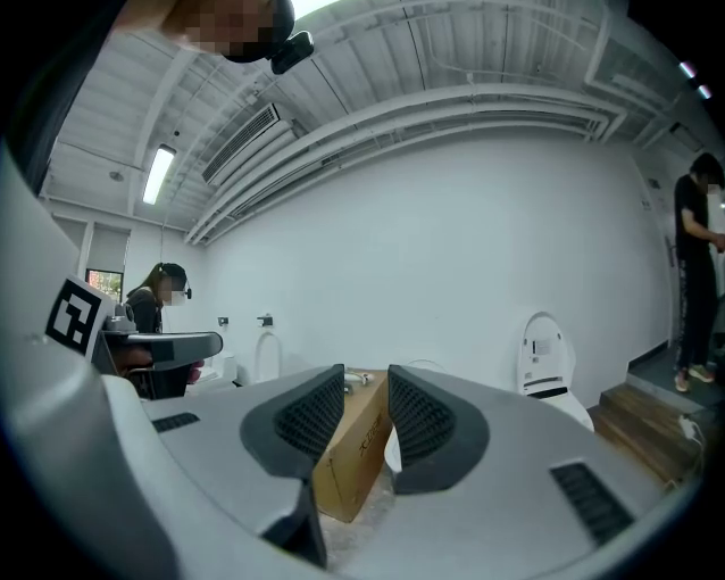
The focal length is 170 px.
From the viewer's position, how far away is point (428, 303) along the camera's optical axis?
122.6cm

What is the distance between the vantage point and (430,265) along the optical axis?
1237mm

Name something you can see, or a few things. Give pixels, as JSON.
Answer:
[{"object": "cardboard box", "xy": [352, 454]}]

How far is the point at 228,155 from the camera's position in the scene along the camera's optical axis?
123.1cm

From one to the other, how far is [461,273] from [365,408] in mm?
1097

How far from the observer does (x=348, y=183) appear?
158.7 centimetres

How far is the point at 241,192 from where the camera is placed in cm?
180.2

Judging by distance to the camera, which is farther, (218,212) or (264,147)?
(218,212)

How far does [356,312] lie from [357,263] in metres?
0.425

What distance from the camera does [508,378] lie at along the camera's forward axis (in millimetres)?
941

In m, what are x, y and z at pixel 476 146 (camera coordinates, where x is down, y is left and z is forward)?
(-1.285, -1.021, 1.080)

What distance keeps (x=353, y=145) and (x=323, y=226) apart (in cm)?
89.8

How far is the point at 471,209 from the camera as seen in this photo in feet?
3.668

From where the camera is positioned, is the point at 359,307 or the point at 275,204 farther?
the point at 275,204

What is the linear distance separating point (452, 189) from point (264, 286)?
2284 millimetres

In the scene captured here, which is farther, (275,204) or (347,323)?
(275,204)

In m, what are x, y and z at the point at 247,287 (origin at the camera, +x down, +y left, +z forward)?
(-0.035, 1.648, 2.189)

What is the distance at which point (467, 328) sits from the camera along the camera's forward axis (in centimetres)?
110.0
